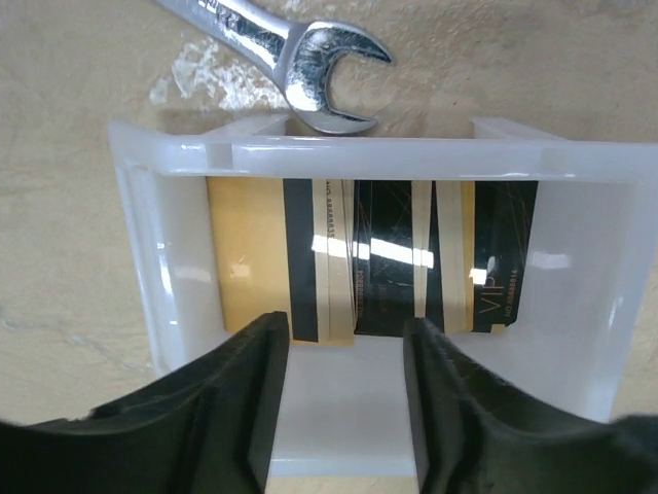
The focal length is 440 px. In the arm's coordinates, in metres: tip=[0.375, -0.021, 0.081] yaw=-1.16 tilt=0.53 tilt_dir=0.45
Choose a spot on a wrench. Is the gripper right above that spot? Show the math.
Wrench: pixel (293, 50)
Spot straight below the gripper: (352, 268)
Error right in the image ~ -0.025 m
Error up in the image ~ 0.090 m
Image right, in the arm's axes = (cos(yaw), sin(yaw)) = (cos(-1.16), sin(-1.16)) = (0.399, -0.917)
Image up, in the arm's axes = (-sin(yaw), cos(yaw)) = (0.917, 0.399)
Move = error right * image right + error up * image up = -0.025 * (0.399, -0.917) + 0.090 * (0.917, 0.399) = (0.073, 0.059) m
Goal = tip + move = (0.375, -0.021) + (0.073, 0.059) = (0.448, 0.038) m
Length of the move = sqrt(0.073**2 + 0.059**2) = 0.094 m
Lined up (within 0.02 m)? 0.094 >= 0.02, so no
